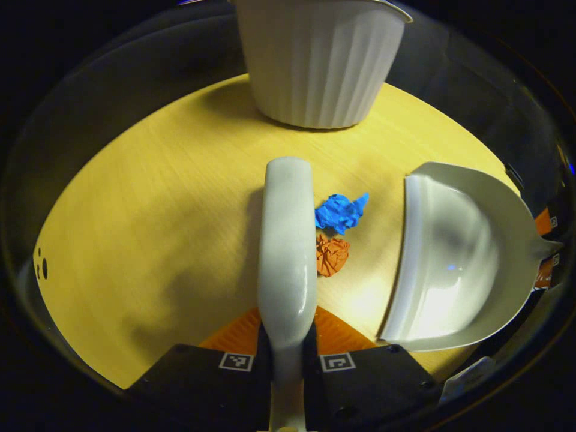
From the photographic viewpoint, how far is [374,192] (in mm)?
197

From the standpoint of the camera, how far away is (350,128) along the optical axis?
244 mm

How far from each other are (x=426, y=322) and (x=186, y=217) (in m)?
0.29

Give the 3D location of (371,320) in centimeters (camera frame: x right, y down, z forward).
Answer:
(7.8, 10.8, 14.0)

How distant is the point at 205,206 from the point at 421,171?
261 millimetres

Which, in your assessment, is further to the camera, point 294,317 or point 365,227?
point 365,227

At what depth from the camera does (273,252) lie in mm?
112

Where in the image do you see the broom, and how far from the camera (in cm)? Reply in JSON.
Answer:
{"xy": [286, 240], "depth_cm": 11.5}

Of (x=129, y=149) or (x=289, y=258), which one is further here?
(x=129, y=149)

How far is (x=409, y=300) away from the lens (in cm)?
14.2

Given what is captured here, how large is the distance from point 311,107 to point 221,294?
25.2 centimetres

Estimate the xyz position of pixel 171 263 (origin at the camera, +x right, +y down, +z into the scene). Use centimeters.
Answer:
(-11.8, 5.4, 16.2)

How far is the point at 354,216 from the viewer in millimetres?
164

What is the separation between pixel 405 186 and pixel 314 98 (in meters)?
0.16

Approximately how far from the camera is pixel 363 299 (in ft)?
0.49

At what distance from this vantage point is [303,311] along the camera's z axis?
97 mm

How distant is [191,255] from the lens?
0.17 meters

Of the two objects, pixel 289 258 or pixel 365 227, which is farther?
pixel 365 227
